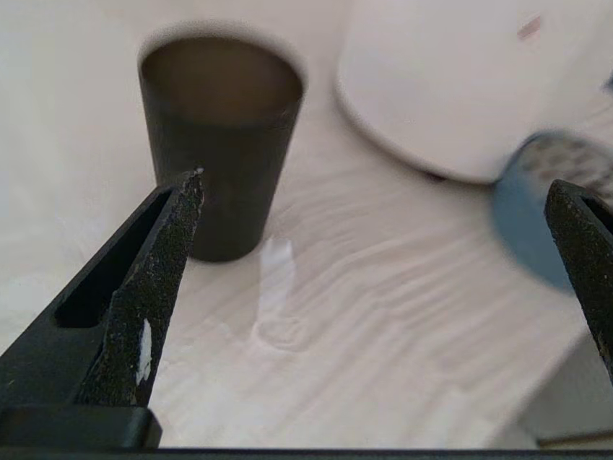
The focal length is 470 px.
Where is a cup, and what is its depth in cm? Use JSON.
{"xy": [220, 142], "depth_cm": 21.2}
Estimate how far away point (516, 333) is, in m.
0.304
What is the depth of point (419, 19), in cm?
31.1
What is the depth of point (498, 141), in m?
0.350
